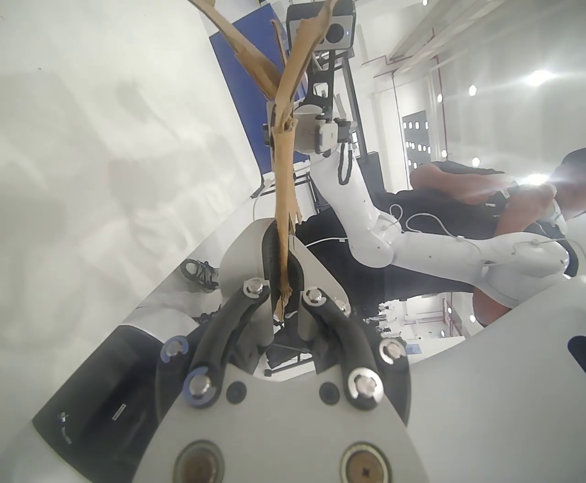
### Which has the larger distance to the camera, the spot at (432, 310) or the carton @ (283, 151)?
spot at (432, 310)

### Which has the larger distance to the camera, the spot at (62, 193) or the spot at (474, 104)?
spot at (474, 104)

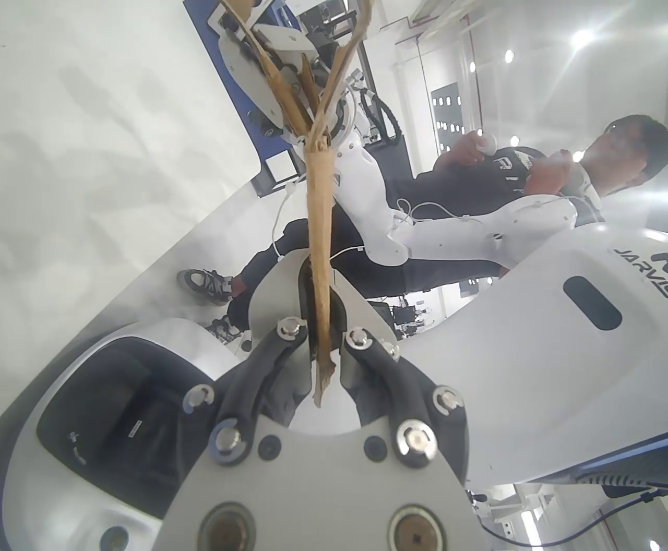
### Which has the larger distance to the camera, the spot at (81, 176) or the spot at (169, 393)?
spot at (169, 393)

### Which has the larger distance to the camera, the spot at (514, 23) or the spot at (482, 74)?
spot at (482, 74)

